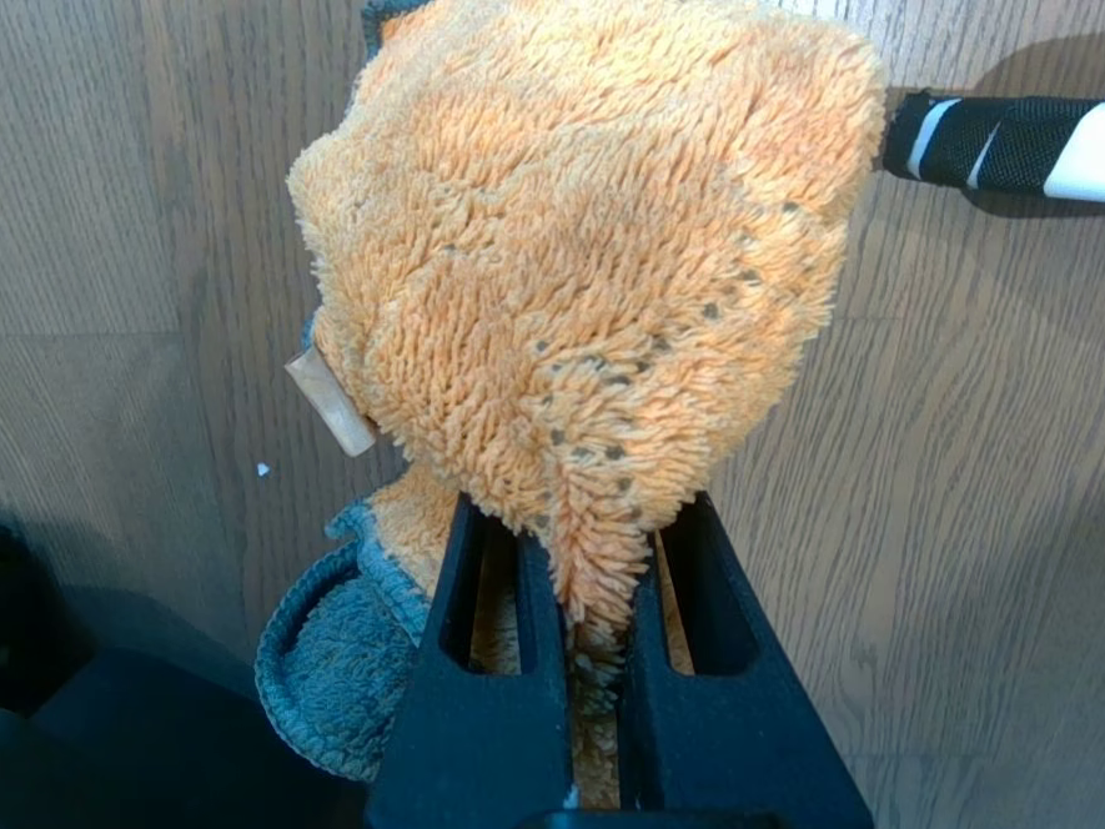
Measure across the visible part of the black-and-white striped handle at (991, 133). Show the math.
True span ~ 3.3 cm
Opposite edges: (988, 188), (994, 97)
Span in the image = sqrt((994 - 988)**2 + (188 - 97)**2) = 91 px
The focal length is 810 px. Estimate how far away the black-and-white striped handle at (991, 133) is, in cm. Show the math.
Distance from the camera = focal length * true span / span in the image = 810 * 3.3 / 91 = 29.4 cm
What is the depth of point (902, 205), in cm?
38.5
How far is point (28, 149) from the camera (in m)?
0.386
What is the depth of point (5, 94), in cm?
37.6
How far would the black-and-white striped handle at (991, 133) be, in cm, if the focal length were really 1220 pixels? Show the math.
Distance from the camera = focal length * true span / span in the image = 1220 * 3.3 / 91 = 44.2 cm
